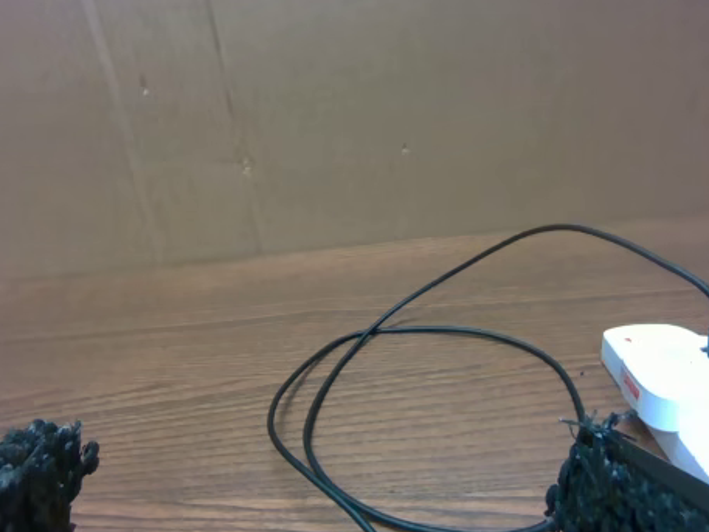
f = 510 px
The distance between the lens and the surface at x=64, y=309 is 0.587 metres.
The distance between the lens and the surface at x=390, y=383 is 0.393 metres.
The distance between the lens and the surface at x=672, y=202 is 0.600 metres.
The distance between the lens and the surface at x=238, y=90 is 0.571 metres.
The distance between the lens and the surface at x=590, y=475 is 0.090 metres.
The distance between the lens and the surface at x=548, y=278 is 0.508 metres.
